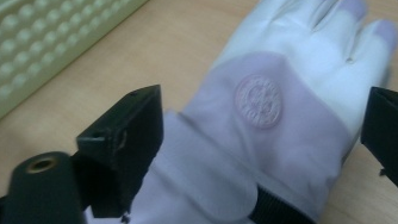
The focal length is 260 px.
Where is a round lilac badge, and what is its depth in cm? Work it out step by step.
Pixel: (257, 101)
Edges: (258, 75), (258, 128)
Apparent span = 128 − 75 = 53 px
Physical span ≈ 3.1 cm
Depth = focal length × physical span ÷ apparent span = 260 × 3.1 ÷ 53 = 15.2 cm
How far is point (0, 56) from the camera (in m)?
0.218
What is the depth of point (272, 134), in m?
0.139
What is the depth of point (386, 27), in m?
0.175
